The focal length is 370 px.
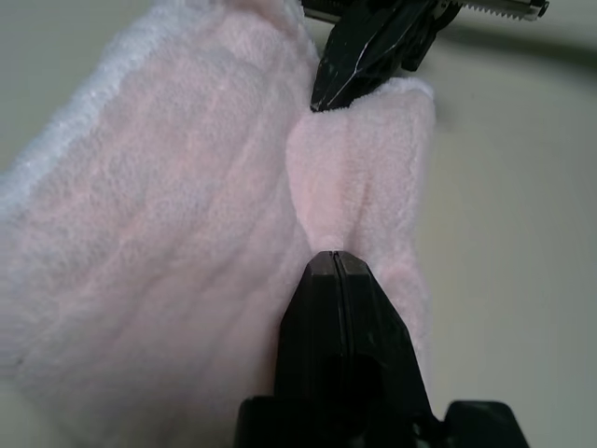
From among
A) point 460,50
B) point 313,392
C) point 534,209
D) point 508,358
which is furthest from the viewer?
point 460,50

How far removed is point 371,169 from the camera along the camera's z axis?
0.189 metres

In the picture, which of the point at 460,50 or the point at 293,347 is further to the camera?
the point at 460,50

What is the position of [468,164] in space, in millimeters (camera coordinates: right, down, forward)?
(89, -34, 193)

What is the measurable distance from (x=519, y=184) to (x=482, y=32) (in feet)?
0.583

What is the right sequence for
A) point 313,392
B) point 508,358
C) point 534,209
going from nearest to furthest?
point 313,392
point 508,358
point 534,209

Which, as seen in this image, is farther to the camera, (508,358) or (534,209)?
(534,209)

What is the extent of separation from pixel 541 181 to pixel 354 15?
0.126 meters

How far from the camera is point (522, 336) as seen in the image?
13.6cm

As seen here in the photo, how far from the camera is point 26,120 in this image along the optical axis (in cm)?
19.0

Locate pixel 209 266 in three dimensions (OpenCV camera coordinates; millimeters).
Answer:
(-38, 16, 155)

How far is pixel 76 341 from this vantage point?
136mm

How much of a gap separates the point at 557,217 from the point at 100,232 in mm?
205

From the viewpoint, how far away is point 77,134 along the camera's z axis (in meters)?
0.162

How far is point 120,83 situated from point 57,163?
4.9 cm

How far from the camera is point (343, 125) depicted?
203 mm

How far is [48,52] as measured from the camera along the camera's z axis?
0.233 meters

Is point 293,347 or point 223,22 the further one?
point 223,22

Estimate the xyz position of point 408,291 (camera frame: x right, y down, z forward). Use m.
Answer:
(0.046, 0.026, 0.155)

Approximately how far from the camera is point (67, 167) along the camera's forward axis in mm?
156

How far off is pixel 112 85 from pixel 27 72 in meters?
0.090

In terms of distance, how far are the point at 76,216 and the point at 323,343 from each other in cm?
11.4

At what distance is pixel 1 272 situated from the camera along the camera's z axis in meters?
0.138
